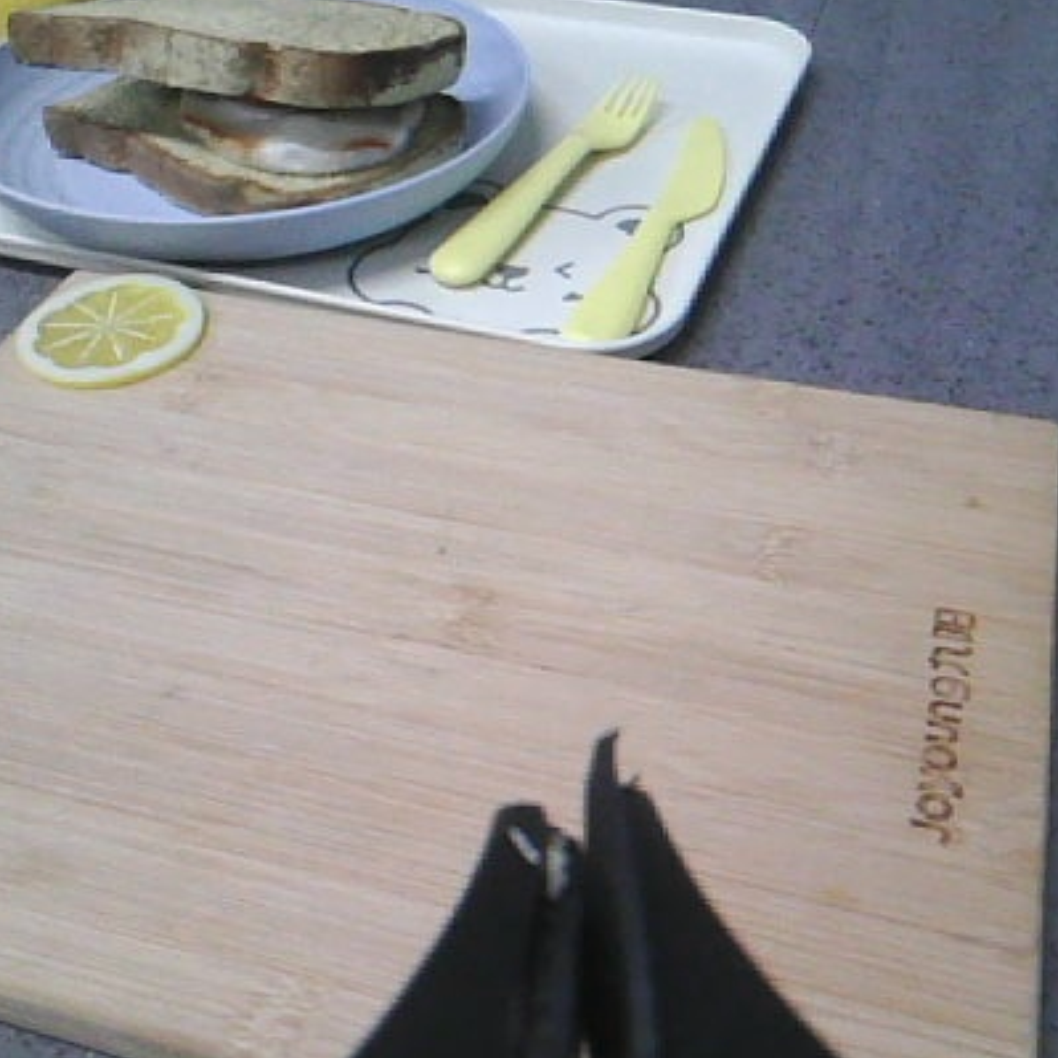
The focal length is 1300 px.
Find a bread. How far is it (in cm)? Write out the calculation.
Location: (287, 49)
Edges: (9, 21), (460, 66)
Size in the image = √((460 - 9)² + (66 - 21)²) = 453 px
True size ≈ 16.3 cm
Distance = focal length · true size / size in the image = 1300 · 16.3 / 453 = 46.8 cm
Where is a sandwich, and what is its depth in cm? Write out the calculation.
Location: (253, 102)
Edges: (70, 99), (454, 99)
Size in the image = 454 - 70 = 384 px
True size ≈ 15.2 cm
Distance = focal length · true size / size in the image = 1300 · 15.2 / 384 = 51.5 cm
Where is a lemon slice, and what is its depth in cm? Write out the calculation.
Location: (112, 332)
Edges: (20, 349), (204, 313)
Size in the image = √((204 - 20)² + (349 - 313)²) = 187 px
True size ≈ 5.8 cm
Distance = focal length · true size / size in the image = 1300 · 5.8 / 187 = 40.3 cm
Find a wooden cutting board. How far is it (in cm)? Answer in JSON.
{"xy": [128, 733], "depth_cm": 31.2}
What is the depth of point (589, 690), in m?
0.32
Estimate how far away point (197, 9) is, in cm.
48.4
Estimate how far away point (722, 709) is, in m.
0.31
